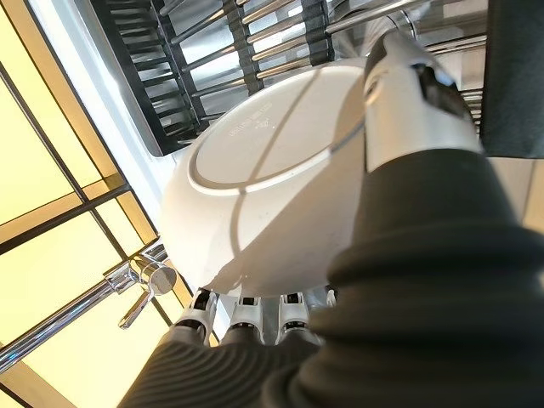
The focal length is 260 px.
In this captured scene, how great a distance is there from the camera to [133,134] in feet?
1.161

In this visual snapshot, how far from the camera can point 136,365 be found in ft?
1.619

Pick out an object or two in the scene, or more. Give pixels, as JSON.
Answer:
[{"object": "white plate", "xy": [273, 169]}]
